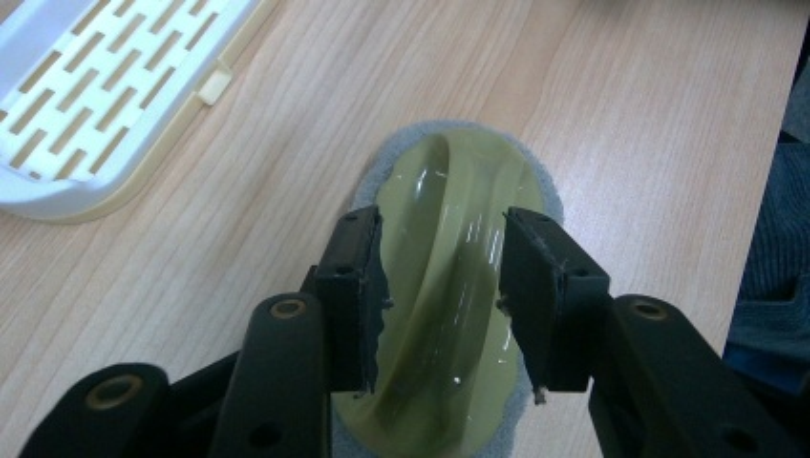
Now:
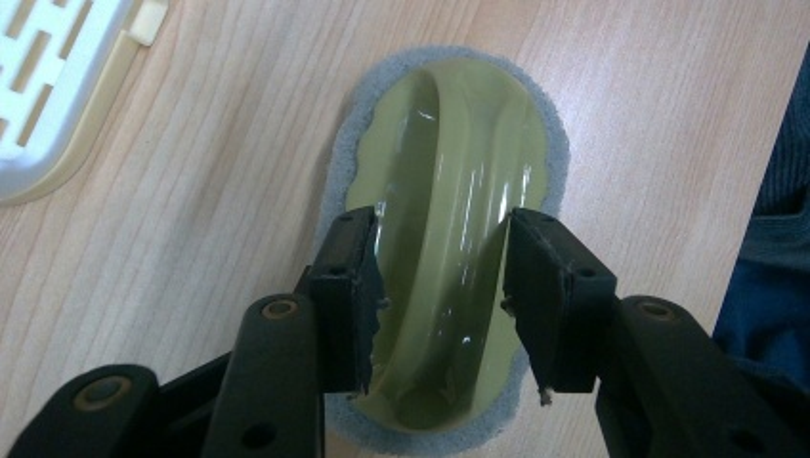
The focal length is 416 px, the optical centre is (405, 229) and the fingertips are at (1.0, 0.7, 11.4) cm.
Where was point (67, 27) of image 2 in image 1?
[151, 86]
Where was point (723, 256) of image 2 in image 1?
[715, 327]
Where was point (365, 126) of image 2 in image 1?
[385, 179]
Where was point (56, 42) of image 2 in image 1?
[139, 96]
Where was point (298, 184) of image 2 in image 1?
[320, 227]
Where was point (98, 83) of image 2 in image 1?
[165, 129]
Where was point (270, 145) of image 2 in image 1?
[299, 192]
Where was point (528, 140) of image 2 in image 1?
[523, 199]
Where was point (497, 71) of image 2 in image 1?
[501, 139]
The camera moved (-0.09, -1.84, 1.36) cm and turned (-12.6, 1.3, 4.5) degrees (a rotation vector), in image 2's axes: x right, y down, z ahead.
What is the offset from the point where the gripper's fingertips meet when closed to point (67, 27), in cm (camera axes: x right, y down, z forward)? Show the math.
In image 1: (151, 86)
Lens distortion: small
Without the rotation = (151, 86) rotated by (12.6, -1.3, -4.5) degrees = (95, -5)
Parallax in y = -5 - 27 = -32 px
Pixels from centre = -5 - 229 = -234 px
Depth = (focal length * move down - pixels from centre * move ahead) / parallax = (416 * (-1.84) - (-234) * 1.36) / (-32) = (-765.44 - (-318.24)) / (-32) = -447.2 / (-32) = 14.0 cm
Right of the camera ~ -11.5 cm
Down from the camera ~ -6.9 cm
Offset = (right, down, depth) - fingertips = (-11.5, -6.9, 14.0) - (1.0, 0.7, 11.4) = (-12.5, -7.6, 2.6) cm
Between the fingers? no
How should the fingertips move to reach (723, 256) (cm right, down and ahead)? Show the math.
In image 1: (715, 327)
Lens distortion: small
Without the rotation = (715, 327) rotated by (12.6, -1.3, -4.5) degrees = (697, 210)
Parallax in y = 210 - 256 = -46 px
Pixels from centre = 210 - 229 = -19 px
Depth = (focal length * move down - pixels from centre * move ahead) / parallax = (416 * (-1.84) - (-19) * 1.36) / (-46) = (-765.44 - (-25.84)) / (-46) = -739.6 / (-46) = 16.1 cm
Right of the camera = (x - centre x) * depth / focal length = (723 - 405) * 16.1 / 416 = 12.3 cm
Down from the camera = (y - centre y) * depth / focal length = (256 - 229) * 16.1 / 416 = 1.0 cm
Offset = (right, down, depth) - fingertips = (12.3, 1.0, 16.1) - (1.0, 0.7, 11.4) = (11.3, 0.3, 4.7) cm
Between the fingers? no
